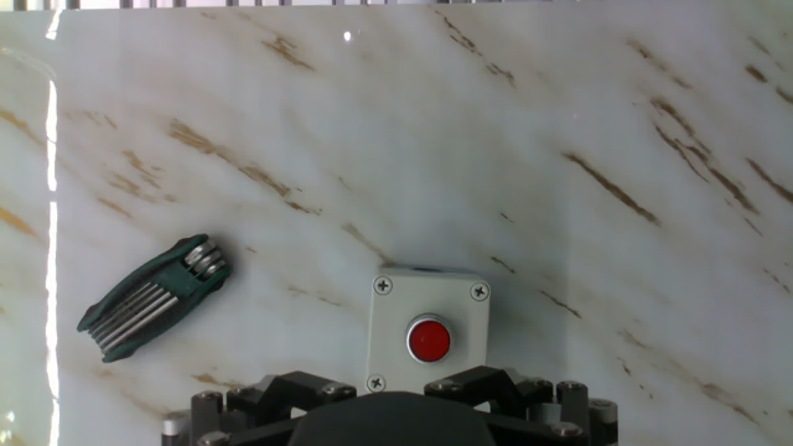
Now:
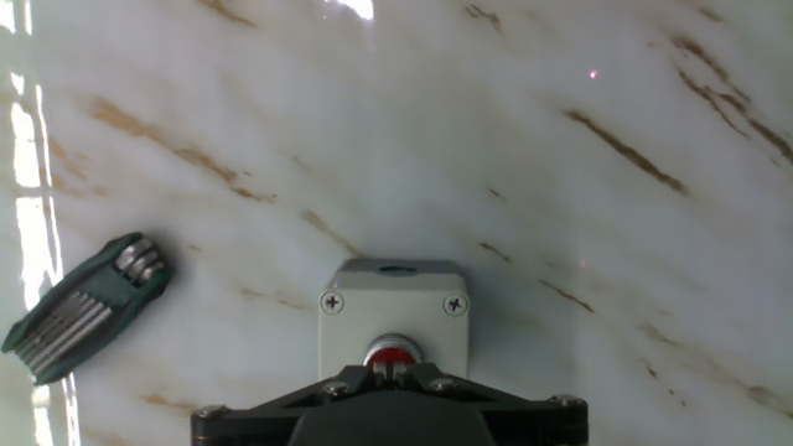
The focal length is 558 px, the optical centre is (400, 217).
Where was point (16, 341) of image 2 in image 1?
[91, 322]
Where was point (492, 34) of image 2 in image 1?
[508, 87]
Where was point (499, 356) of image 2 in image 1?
[502, 352]
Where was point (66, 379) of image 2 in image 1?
[131, 357]
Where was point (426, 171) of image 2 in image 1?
[449, 195]
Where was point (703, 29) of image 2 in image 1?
[675, 93]
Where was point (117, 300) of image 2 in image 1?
[183, 290]
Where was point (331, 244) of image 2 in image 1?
[366, 252]
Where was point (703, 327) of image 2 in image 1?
[668, 334]
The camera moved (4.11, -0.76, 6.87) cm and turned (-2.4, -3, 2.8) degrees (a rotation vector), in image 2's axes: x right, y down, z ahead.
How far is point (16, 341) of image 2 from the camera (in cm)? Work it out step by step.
Match in image 1: (91, 322)
Lens distortion: small
Without the rotation = (91, 322) rotated by (2.4, 3, -2.8) degrees = (135, 309)
Disparity in x = 135 - 16 = 119 px
Pixels from centre = 135 - 400 = -265 px
Depth = (focal length · move right - pixels from centre · move ahead) / disparity = (558 · 4.11 - (-265) · 6.87) / 119 = (2293.38 - (-1820.55)) / 119 = 4113.93 / 119 = 34.6 cm
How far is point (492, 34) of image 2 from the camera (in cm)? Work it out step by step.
Match in image 1: (508, 87)
Lens distortion: small
Without the rotation = (508, 87) rotated by (2.4, 3, -2.8) degrees = (533, 54)
Disparity in x = 533 - 492 = 41 px
Pixels from centre = 533 - 400 = 133 px
Depth = (focal length · move right - pixels from centre · move ahead) / disparity = (558 · 4.11 - 133 · 6.87) / 41 = (2293.38 - 913.71) / 41 = 1379.67 / 41 = 33.7 cm
